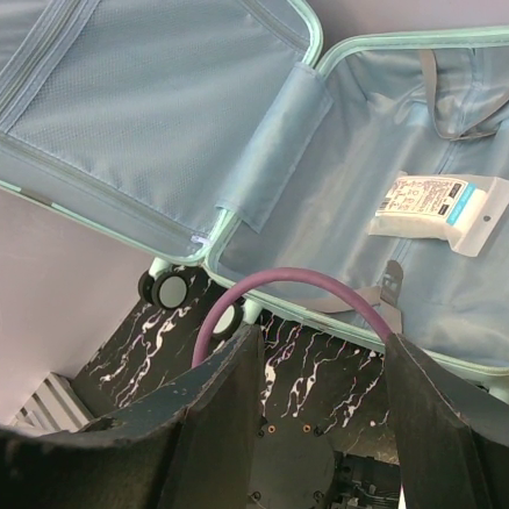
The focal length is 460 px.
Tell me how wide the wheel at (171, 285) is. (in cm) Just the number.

5.3

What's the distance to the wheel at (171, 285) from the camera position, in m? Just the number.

0.639

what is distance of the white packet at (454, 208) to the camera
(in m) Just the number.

0.519

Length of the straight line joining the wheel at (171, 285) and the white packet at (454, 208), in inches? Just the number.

15.5

